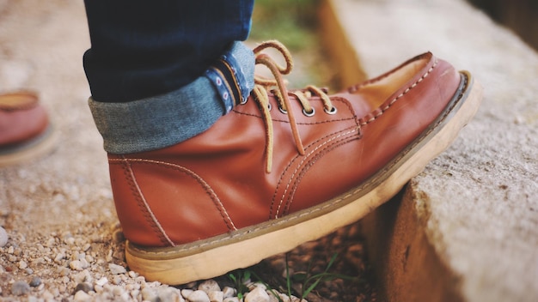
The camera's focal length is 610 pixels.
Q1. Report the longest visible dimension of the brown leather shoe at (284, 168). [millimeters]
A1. About 298 millimeters

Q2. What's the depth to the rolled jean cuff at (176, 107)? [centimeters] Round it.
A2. About 43 centimeters

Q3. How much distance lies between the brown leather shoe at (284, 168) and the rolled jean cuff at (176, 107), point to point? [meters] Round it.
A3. About 0.10 meters

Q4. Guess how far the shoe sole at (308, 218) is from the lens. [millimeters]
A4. About 484 millimeters

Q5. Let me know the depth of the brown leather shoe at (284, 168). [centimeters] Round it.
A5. About 48 centimeters

